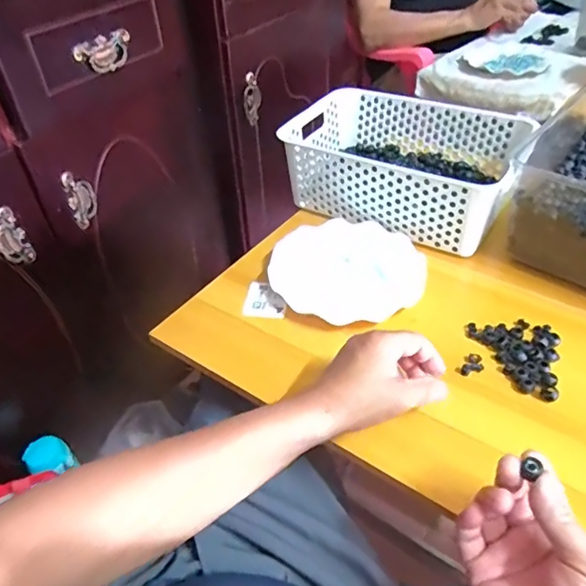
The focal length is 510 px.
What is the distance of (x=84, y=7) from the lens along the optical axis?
2.069ft

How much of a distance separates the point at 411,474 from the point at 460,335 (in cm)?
17.8

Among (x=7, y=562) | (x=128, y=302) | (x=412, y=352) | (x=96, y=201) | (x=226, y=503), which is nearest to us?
(x=7, y=562)

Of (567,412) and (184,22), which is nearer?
(567,412)

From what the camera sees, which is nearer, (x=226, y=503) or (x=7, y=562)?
(x=7, y=562)

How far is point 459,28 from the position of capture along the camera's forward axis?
50.03 inches

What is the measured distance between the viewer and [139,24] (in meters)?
0.700

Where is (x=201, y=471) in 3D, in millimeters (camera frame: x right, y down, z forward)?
(-66, 128, 367)

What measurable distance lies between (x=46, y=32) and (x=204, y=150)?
0.359 m

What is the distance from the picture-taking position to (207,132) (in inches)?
36.48

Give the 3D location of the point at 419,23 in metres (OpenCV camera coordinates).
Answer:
(0.319, -0.683, 1.292)

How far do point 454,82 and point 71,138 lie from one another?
31.46 inches

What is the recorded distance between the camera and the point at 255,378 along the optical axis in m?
0.537

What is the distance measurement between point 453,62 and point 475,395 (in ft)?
2.996

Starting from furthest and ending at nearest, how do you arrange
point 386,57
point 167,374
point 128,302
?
point 386,57 > point 167,374 > point 128,302

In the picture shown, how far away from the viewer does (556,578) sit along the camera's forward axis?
31.4cm

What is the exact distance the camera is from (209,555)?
0.423 metres

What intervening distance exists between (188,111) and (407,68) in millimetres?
629

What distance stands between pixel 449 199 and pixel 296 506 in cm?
37.9

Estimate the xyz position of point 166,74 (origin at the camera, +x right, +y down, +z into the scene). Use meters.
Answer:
(-0.205, -0.352, 0.823)

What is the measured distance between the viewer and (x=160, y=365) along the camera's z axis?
104.9cm

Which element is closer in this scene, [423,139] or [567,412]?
[567,412]

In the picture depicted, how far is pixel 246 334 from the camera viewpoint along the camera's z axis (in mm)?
560
